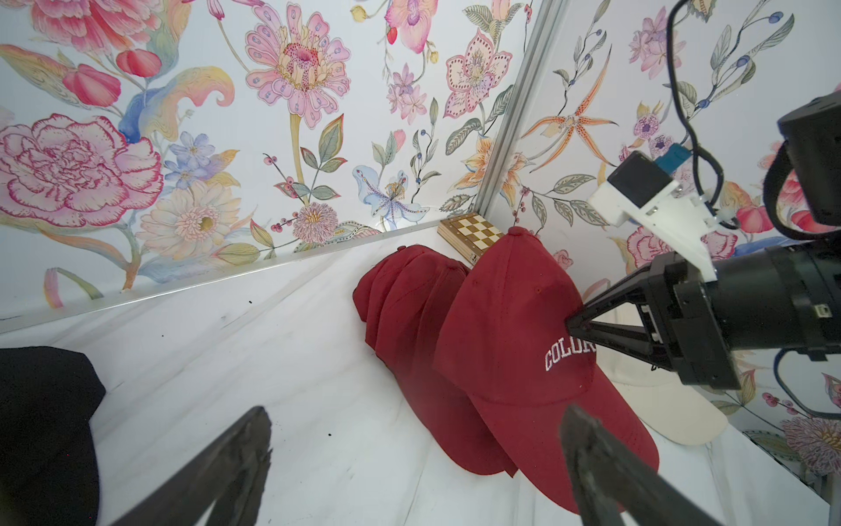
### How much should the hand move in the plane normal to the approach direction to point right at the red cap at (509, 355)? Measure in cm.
right 8.1 cm and down 10.0 cm

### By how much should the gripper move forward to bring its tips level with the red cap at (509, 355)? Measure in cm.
around 13.0 cm

